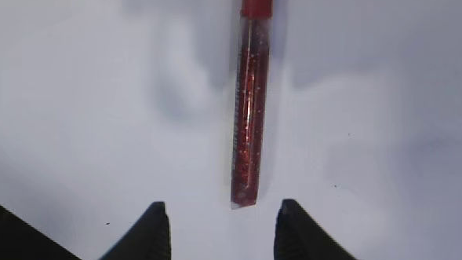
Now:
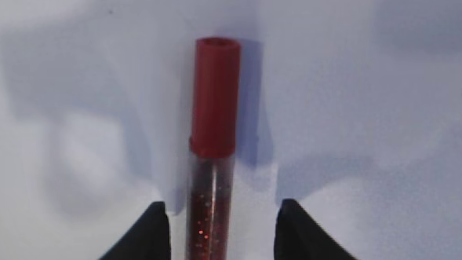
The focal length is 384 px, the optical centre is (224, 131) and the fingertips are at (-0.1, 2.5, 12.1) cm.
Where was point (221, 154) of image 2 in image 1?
[263, 15]
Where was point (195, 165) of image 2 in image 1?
[245, 25]
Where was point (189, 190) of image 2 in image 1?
[239, 47]
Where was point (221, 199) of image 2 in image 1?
[262, 54]
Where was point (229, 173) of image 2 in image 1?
[267, 34]
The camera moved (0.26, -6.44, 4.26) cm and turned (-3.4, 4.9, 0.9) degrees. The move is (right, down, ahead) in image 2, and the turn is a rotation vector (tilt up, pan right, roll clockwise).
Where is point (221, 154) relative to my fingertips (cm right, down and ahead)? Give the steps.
Match in image 1: (263, 15)
Lens distortion: small
With the camera's turn undone = (263, 15) rotated by (3.4, -4.9, -0.9) degrees = (228, -10)
Disparity in y = -10 - 154 = -164 px
Pixels from centre = -10 - 131 = -141 px
Depth = (focal length * move down - pixels from centre * move ahead) / disparity = (384 * (-6.44) - (-141) * 4.26) / (-164) = (-2472.96 - (-600.66)) / (-164) = -1872.3 / (-164) = 11.4 cm
Right of the camera = (x - centre x) * depth / focal length = (221 - 224) * 11.4 / 384 = -0.1 cm
Down from the camera = (y - centre y) * depth / focal length = (154 - 131) * 11.4 / 384 = 0.7 cm
Offset = (right, down, depth) - fingertips = (-0.1, 0.7, 11.4) - (-0.1, 2.5, 12.1) = (0.0, -1.8, -0.7) cm
Would closing now pinch that exact spot? no
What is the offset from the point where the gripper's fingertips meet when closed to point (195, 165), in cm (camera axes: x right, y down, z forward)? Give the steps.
Match in image 1: (245, 25)
Lens distortion: small
With the camera's turn undone = (245, 25) rotated by (3.4, -4.9, -0.9) degrees = (210, 0)
Disparity in y = 0 - 165 = -165 px
Pixels from centre = 0 - 131 = -131 px
Depth = (focal length * move down - pixels from centre * move ahead) / disparity = (384 * (-6.44) - (-131) * 4.26) / (-165) = (-2472.96 - (-558.06)) / (-165) = -1914.9 / (-165) = 11.6 cm
Right of the camera = (x - centre x) * depth / focal length = (195 - 224) * 11.6 / 384 = -0.9 cm
Down from the camera = (y - centre y) * depth / focal length = (165 - 131) * 11.6 / 384 = 1.0 cm
Offset = (right, down, depth) - fingertips = (-0.9, 1.0, 11.6) - (-0.1, 2.5, 12.1) = (-0.8, -1.5, -0.5) cm
Would closing now pinch that exact spot? maybe
